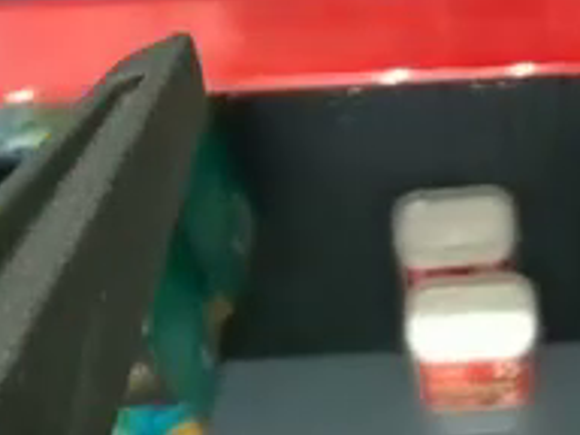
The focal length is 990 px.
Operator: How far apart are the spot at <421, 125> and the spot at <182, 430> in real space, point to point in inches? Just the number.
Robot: 10.9
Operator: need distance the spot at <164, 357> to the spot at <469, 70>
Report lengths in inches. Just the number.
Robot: 12.9
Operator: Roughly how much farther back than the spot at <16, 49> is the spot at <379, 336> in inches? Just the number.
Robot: 12.7
